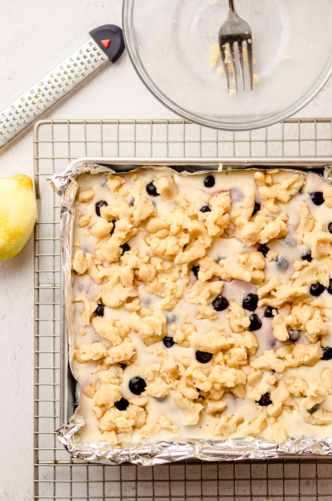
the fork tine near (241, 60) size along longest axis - 4.1 cm
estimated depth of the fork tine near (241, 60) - 54.6 cm
